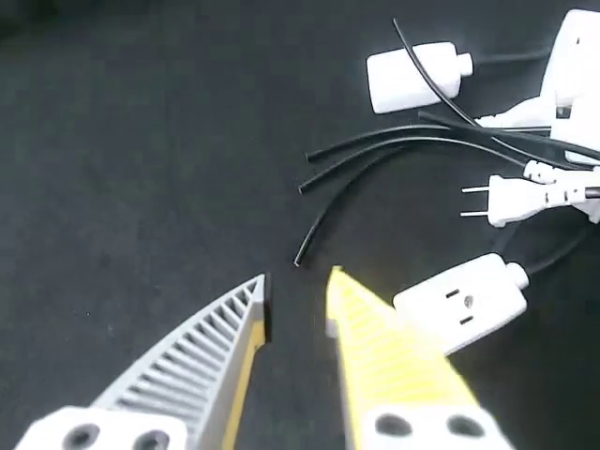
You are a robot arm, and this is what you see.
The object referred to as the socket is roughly 5 centimeters long.
